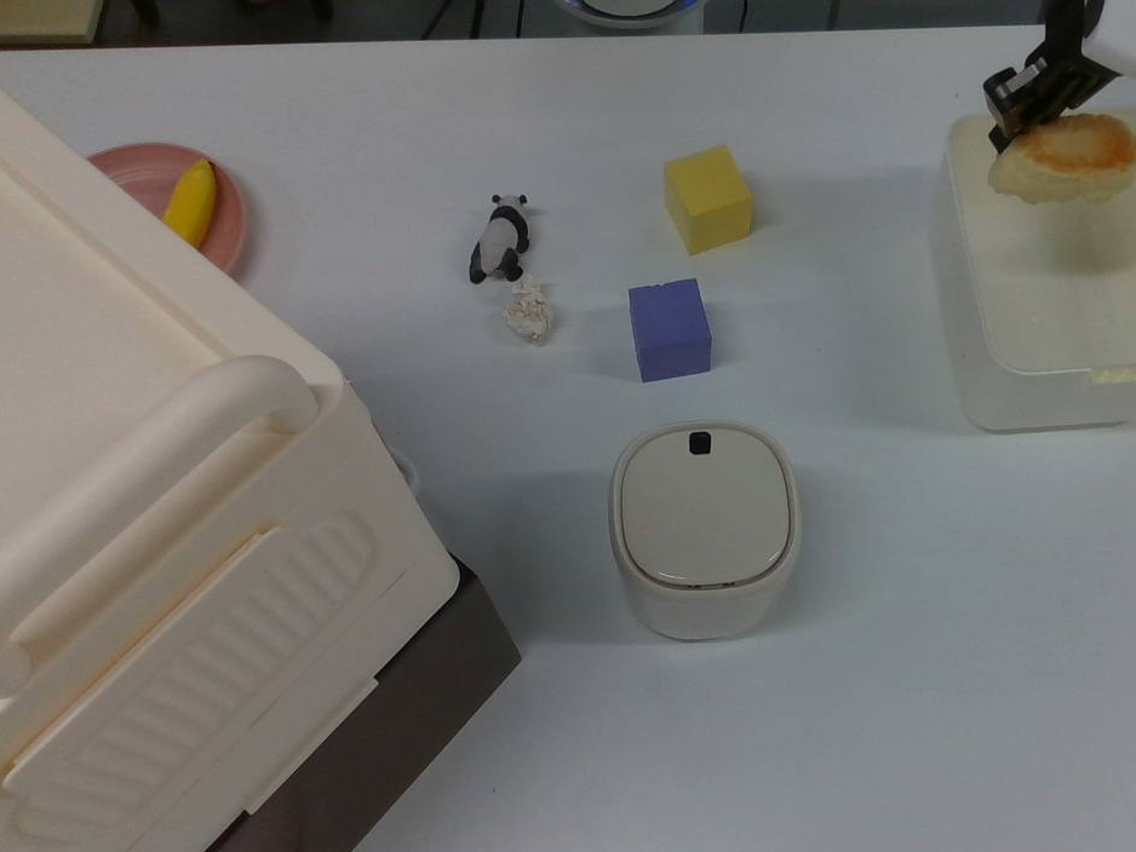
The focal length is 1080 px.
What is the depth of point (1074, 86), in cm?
73.8
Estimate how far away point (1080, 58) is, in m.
0.698
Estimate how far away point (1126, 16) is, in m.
0.613
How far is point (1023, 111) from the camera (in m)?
0.784
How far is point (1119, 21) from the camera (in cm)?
61.3
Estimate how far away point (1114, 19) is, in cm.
61.3
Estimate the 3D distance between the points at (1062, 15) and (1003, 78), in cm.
5.6
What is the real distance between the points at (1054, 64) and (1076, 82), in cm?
2.9
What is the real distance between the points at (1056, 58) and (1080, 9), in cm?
3.9
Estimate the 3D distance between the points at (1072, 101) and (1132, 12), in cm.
16.0
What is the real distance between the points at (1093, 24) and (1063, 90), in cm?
11.4
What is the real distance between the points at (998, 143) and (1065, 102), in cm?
5.9
